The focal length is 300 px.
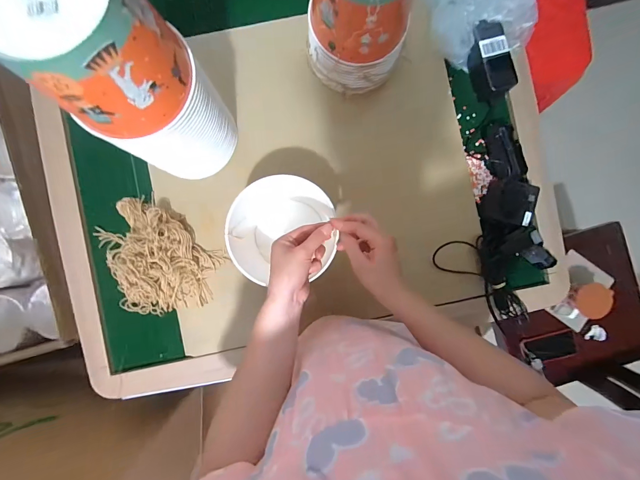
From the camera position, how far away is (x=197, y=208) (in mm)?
574

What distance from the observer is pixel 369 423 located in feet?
0.84

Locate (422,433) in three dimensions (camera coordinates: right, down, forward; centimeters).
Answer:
(7.9, 14.9, 23.1)

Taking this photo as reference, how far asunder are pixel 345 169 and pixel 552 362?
0.96m

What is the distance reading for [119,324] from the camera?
0.57m

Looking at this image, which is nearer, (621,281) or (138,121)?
(138,121)

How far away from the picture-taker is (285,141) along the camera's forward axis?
611 mm

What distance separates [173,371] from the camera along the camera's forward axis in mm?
570

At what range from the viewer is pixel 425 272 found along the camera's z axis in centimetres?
59.1

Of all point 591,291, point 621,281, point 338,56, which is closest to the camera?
point 338,56

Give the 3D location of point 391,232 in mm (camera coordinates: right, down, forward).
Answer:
(149, -16, 620)

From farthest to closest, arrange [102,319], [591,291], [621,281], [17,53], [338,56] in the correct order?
1. [621,281]
2. [591,291]
3. [102,319]
4. [338,56]
5. [17,53]

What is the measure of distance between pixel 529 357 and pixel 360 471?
3.023 feet

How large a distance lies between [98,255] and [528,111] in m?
0.88

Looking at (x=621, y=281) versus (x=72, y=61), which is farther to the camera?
(x=621, y=281)

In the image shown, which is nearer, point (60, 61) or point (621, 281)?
point (60, 61)

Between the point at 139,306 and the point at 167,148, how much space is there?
0.981ft

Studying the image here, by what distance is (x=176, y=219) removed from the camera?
1.845 feet

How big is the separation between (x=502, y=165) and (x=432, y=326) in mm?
382

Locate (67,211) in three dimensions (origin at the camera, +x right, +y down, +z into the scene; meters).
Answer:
(-0.477, -0.055, 0.566)

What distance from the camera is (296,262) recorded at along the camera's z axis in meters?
0.36

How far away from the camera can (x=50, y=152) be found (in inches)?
22.35

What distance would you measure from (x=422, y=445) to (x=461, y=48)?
0.64m
